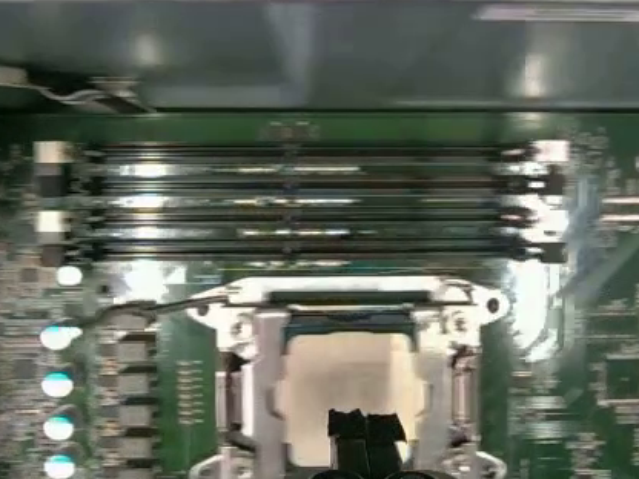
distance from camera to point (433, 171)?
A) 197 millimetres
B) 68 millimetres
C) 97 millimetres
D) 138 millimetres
A) 197 millimetres
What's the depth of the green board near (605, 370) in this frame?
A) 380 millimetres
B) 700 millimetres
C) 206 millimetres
C) 206 millimetres
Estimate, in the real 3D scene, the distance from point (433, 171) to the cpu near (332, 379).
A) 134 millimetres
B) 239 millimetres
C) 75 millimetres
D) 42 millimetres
C) 75 millimetres
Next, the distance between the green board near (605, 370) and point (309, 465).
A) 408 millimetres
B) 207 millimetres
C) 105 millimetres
C) 105 millimetres
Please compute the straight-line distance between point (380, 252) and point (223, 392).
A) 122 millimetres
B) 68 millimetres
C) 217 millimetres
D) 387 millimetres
B) 68 millimetres
